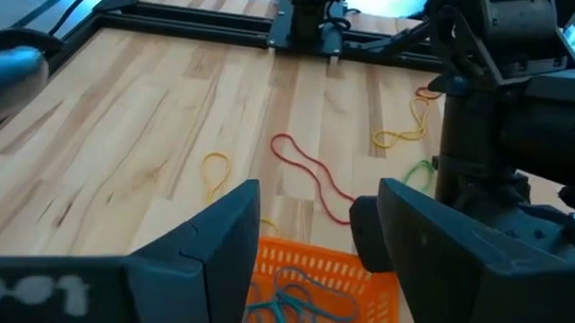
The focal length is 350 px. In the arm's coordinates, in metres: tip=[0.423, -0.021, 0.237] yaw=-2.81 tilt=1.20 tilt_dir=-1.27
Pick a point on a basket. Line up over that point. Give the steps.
Basket: at (333, 268)
Where the gripper would land: below the image
Gap right in the image ≈ 0.046 m
Gap up in the image ≈ 0.081 m
Image right, in the arm's axes = (cos(yaw), sin(yaw)) = (cos(-2.81), sin(-2.81)) = (-0.946, -0.326)
Image up, in the arm's axes = (-sin(yaw), cos(yaw)) = (0.326, -0.946)
Move = gap right × image right + gap up × image up = 0.046 × (-0.946, -0.326) + 0.081 × (0.326, -0.946) = (-0.017, -0.092) m
Target = tip + move = (0.423, -0.021) + (-0.017, -0.092) = (0.406, -0.113) m
Length of the move = √((-0.017)² + (-0.092)²) = 0.094 m
Lined up already (within 0.02 m)? 0.094 ≥ 0.02, so no
